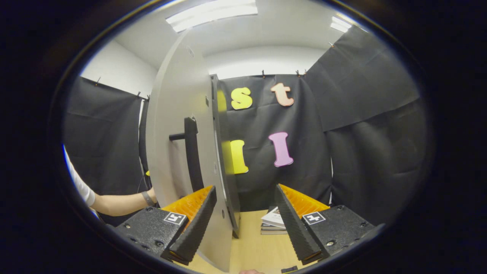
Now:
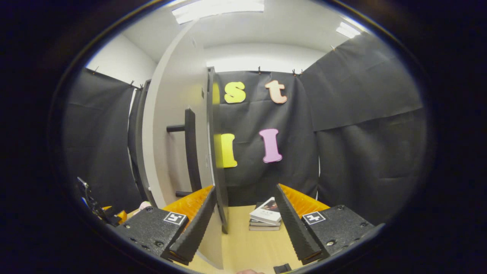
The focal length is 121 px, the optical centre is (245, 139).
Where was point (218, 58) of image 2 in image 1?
[221, 65]
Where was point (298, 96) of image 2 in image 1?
[305, 97]
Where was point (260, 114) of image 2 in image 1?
[268, 118]
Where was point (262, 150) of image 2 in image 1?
[272, 154]
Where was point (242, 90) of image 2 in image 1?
[248, 95]
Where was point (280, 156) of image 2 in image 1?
[291, 160]
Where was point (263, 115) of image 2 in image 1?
[272, 119]
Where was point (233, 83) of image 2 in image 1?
[238, 89]
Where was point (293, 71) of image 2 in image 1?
[297, 72]
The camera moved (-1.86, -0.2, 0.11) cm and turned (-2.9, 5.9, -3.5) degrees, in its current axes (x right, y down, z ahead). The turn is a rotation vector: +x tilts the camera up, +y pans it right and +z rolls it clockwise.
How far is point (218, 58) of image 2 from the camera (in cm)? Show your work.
Same point in image 1: (221, 65)
Lens distortion: too large to triangulate
Depth ≈ 105.6 cm
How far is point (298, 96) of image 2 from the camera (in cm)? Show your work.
Same point in image 1: (305, 97)
Lens distortion: too large to triangulate
Depth ≈ 92.7 cm
